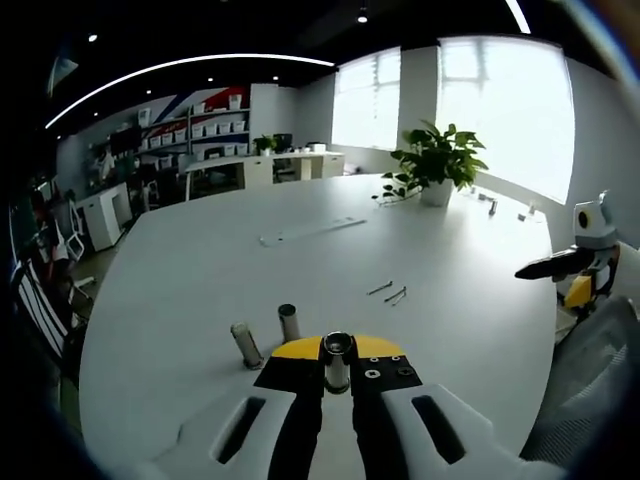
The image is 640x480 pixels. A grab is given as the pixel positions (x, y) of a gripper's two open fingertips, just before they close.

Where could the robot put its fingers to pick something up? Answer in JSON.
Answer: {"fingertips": [[229, 352], [263, 339]]}

